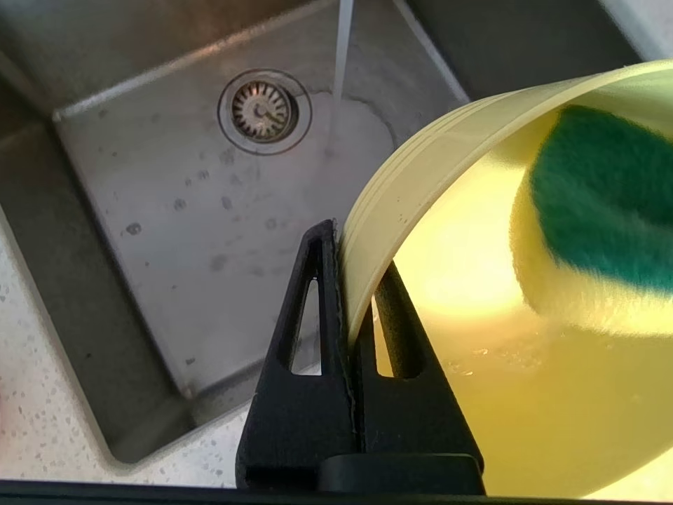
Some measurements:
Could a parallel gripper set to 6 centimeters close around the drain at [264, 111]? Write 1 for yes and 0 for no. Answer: 0
